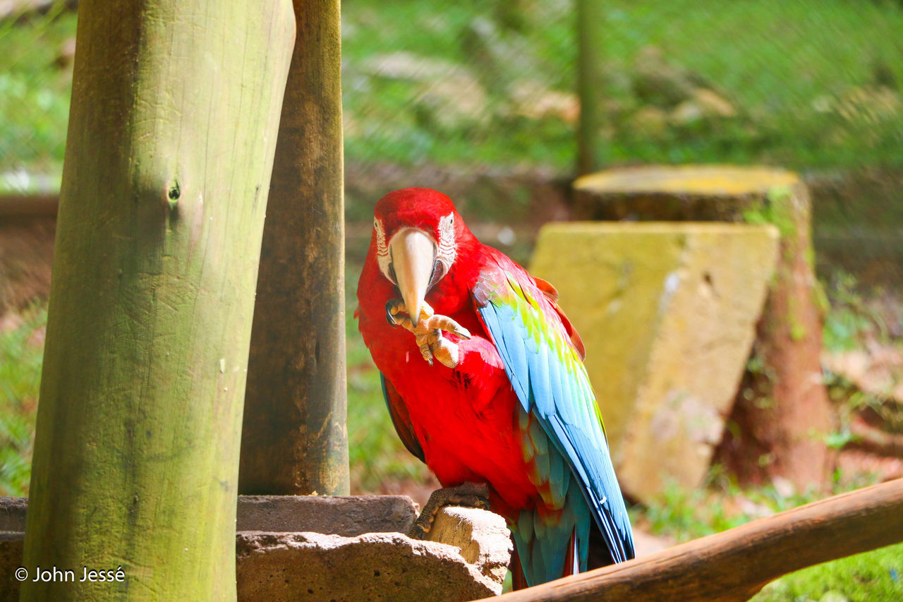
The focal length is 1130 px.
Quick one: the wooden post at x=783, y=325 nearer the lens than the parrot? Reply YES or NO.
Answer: NO.
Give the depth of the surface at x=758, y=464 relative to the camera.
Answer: Approx. 2.13 m.
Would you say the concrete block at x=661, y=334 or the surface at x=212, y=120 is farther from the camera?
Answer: The concrete block at x=661, y=334.
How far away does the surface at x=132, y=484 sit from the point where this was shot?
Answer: Approx. 0.92 m.
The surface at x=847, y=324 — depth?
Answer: Approx. 2.52 m.
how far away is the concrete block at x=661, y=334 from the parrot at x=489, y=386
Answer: Approx. 0.94 m.
